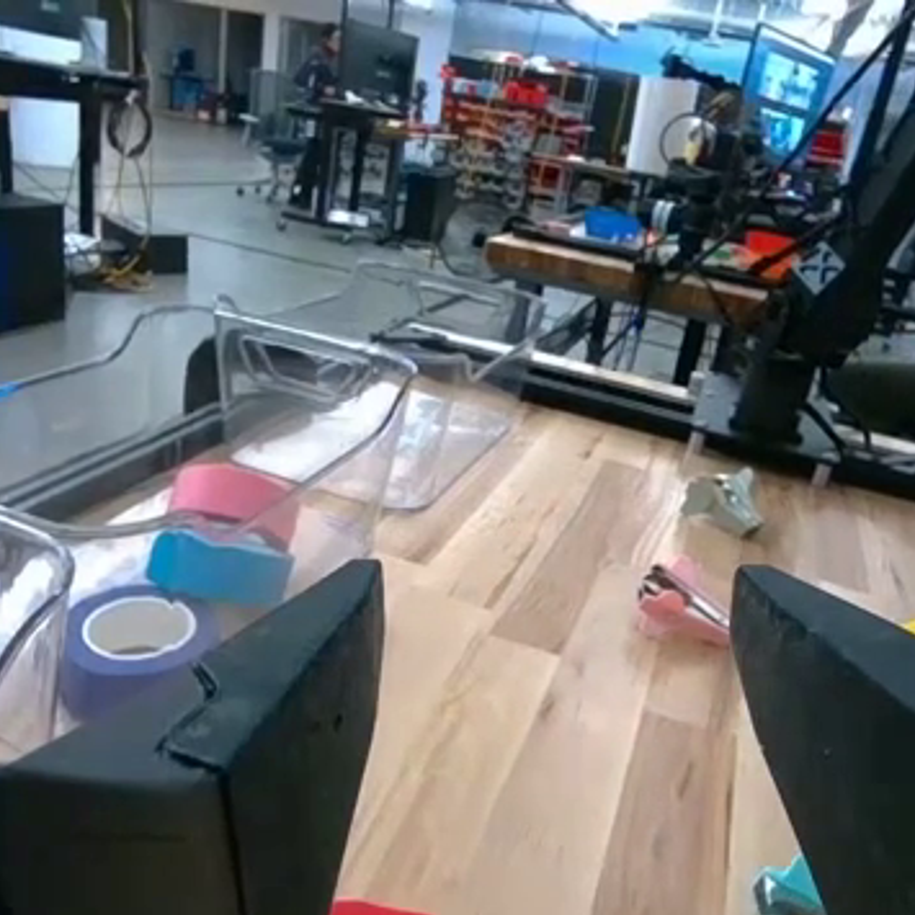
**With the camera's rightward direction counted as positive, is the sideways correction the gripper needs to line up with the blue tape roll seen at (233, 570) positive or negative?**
Negative

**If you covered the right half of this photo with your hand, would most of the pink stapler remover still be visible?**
No

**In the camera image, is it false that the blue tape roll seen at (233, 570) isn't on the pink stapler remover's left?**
Yes

